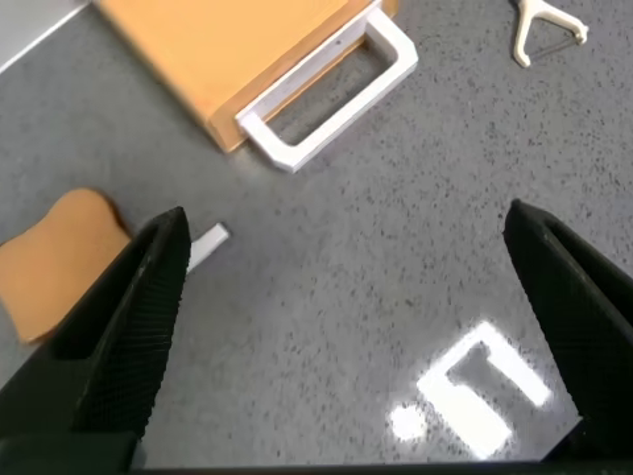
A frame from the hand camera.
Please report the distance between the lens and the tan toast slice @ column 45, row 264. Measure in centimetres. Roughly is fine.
The depth is 33 cm.

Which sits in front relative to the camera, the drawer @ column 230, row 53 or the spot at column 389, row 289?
The nearer one is the drawer @ column 230, row 53.

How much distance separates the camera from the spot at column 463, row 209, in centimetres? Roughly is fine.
Depth: 36 cm.

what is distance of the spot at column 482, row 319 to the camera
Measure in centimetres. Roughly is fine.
35 cm or so.

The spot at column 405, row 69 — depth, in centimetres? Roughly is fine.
The spot at column 405, row 69 sits about 33 cm away.

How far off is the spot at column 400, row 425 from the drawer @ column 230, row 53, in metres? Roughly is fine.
Roughly 0.31 m.

